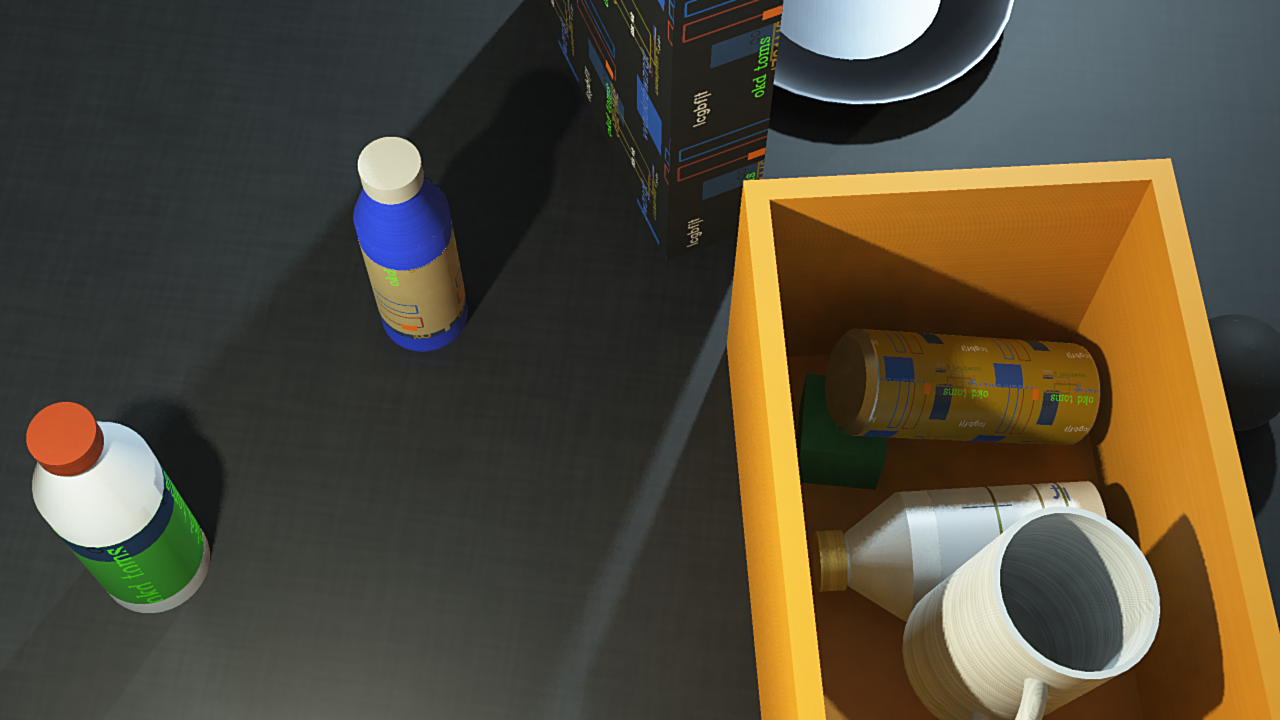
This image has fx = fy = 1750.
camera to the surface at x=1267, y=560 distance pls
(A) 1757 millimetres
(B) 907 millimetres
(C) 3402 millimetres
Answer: B
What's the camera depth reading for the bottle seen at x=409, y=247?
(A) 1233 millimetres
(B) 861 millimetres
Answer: B
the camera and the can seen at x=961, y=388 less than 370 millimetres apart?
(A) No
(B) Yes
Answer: A
